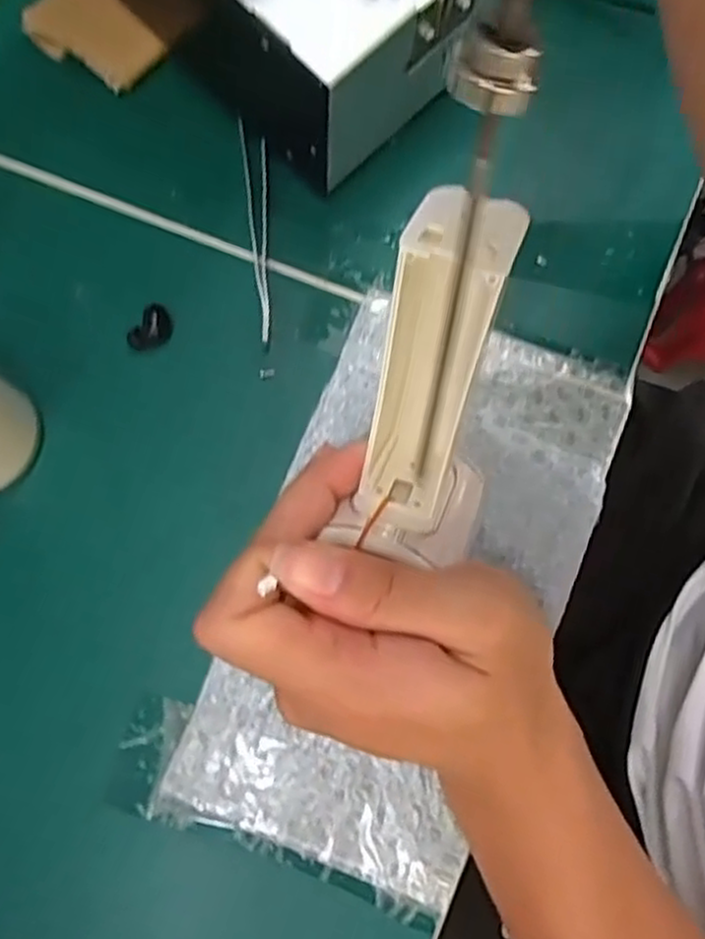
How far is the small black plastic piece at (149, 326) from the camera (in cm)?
32.1
